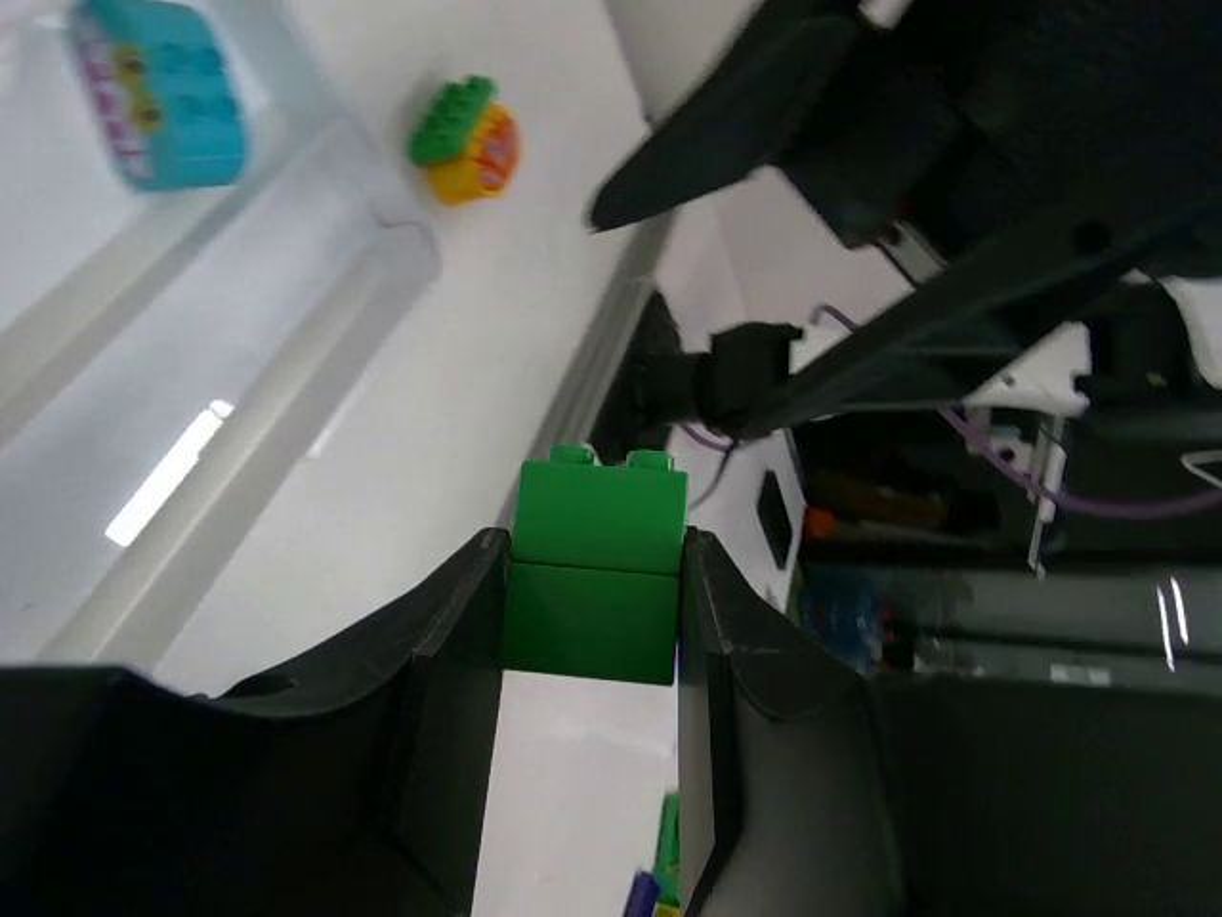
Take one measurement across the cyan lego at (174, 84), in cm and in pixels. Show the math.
True span: about 4.9 cm
Opposite edges: (95, 114), (224, 67)
Span in pixels = sqrt((224 - 95)^2 + (114 - 67)^2) = 137 px
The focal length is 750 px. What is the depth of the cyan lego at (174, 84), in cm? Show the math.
Distance = focal length * true span / span in pixels = 750 * 4.9 / 137 = 26.8 cm
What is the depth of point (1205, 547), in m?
3.73
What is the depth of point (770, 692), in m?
0.07
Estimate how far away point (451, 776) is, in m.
0.10
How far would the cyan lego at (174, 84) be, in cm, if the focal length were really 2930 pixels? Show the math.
Distance = focal length * true span / span in pixels = 2930 * 4.9 / 137 = 104.8 cm
